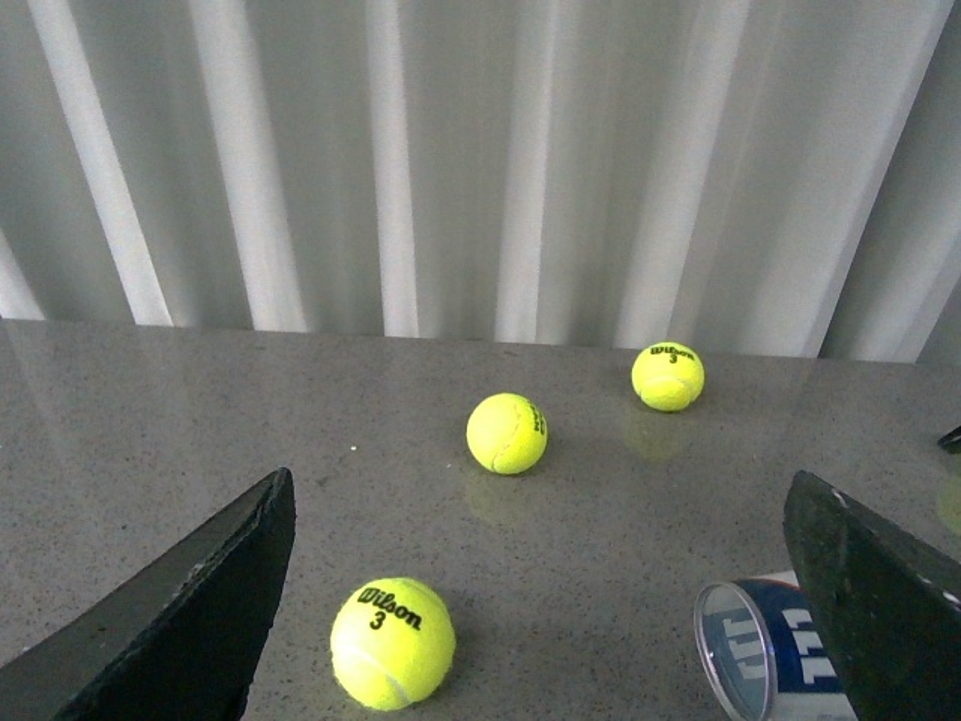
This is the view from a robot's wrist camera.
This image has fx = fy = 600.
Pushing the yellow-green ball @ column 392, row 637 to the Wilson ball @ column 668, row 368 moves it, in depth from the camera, farther
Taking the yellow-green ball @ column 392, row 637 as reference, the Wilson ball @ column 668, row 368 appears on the right side in the photo.
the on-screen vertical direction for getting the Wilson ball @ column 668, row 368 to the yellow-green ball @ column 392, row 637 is down
